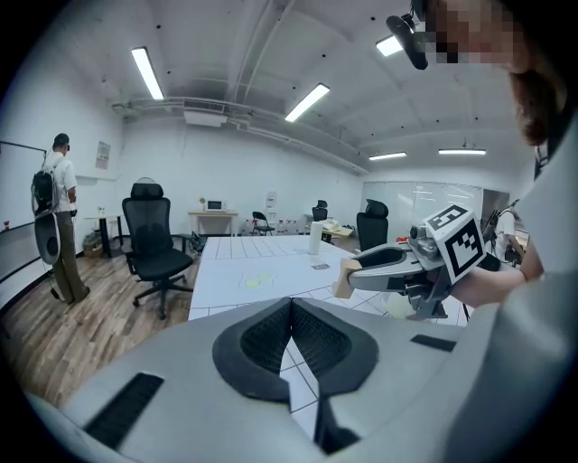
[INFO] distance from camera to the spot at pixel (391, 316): 0.28 meters
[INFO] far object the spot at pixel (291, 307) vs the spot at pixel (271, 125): the spot at pixel (271, 125)
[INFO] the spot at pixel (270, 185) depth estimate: 3.84 meters
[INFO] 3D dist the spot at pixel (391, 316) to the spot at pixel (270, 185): 3.96 meters
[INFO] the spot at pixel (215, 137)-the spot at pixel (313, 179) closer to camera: the spot at pixel (215, 137)
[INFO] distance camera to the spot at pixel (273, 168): 3.78 meters
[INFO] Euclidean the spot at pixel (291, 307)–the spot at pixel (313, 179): 4.80 meters
